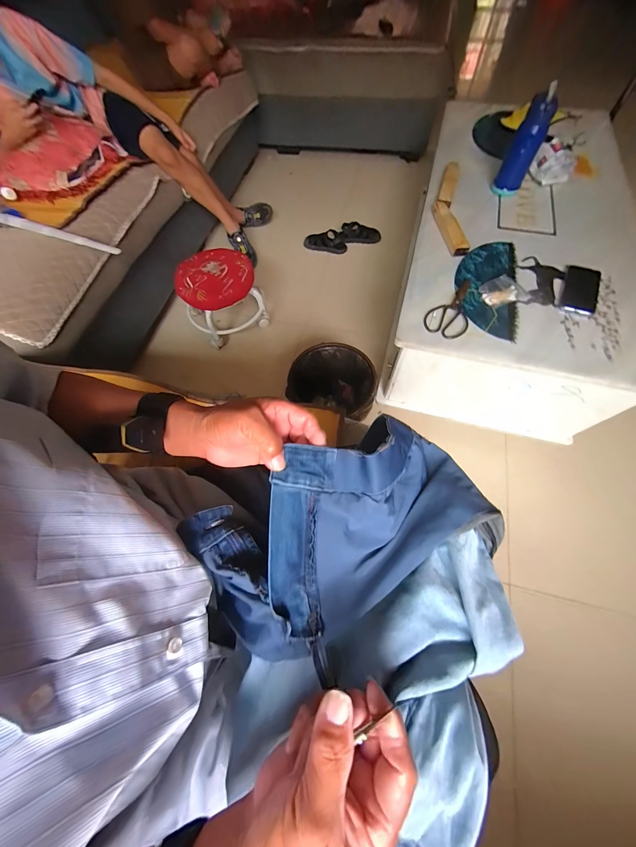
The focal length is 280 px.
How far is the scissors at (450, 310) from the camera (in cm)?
70.0
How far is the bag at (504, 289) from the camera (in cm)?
71.2
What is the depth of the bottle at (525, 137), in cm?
82.3
